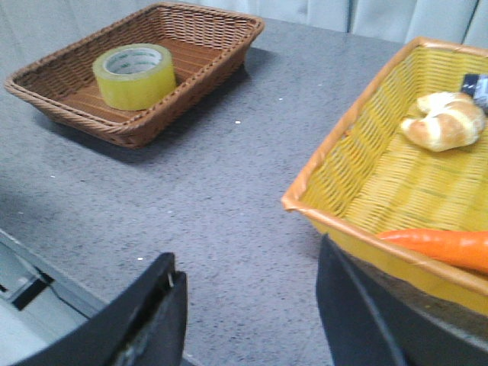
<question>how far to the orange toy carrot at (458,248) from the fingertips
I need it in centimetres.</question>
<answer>Approximately 26 centimetres.</answer>
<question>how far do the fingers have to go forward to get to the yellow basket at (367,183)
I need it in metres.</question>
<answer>Approximately 0.29 metres.</answer>
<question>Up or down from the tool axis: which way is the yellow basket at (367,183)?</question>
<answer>Down.</answer>
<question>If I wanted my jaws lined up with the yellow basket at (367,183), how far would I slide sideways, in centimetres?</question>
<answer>Right 13 centimetres.</answer>
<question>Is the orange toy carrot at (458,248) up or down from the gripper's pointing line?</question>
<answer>Down.</answer>
